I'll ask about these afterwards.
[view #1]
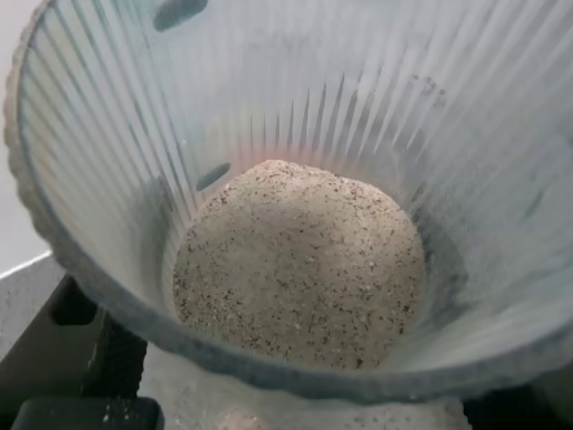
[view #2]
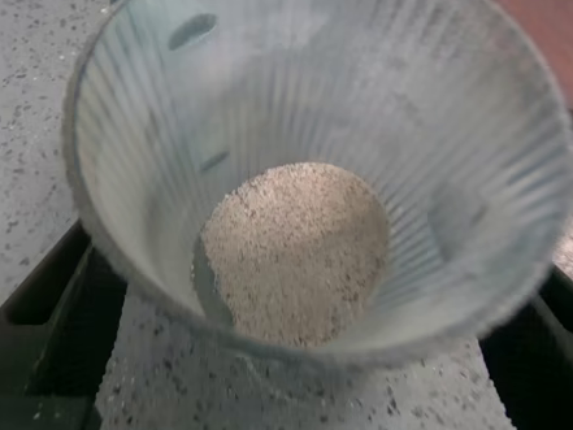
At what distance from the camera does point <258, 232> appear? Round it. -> about 17 cm
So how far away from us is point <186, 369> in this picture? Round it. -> about 15 cm
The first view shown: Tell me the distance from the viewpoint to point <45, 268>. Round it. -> about 39 cm
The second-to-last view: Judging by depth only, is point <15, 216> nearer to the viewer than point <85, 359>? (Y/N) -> N
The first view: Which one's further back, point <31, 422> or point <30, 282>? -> point <30, 282>
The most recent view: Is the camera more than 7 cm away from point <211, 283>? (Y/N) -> Y
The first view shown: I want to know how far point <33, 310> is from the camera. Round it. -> about 36 cm
